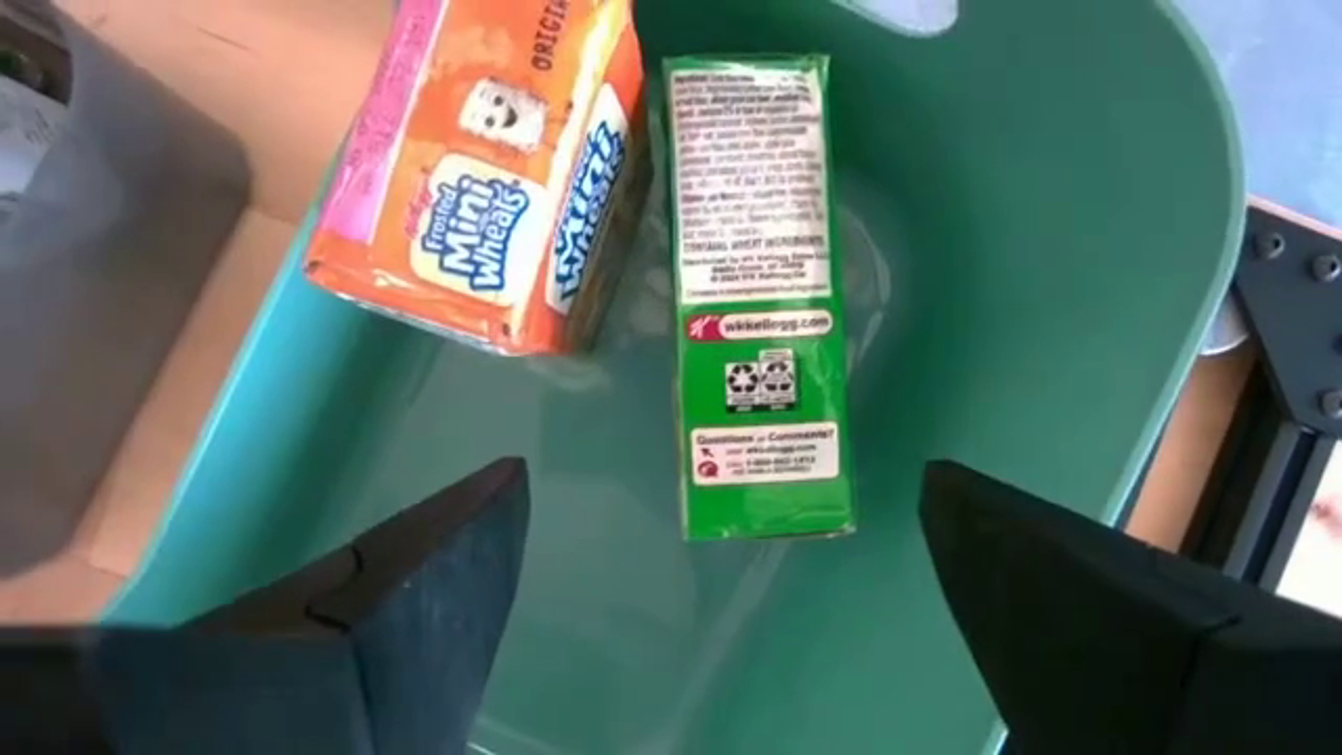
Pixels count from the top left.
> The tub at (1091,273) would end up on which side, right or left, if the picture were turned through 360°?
right
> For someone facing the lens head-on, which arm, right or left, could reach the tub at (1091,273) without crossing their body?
left
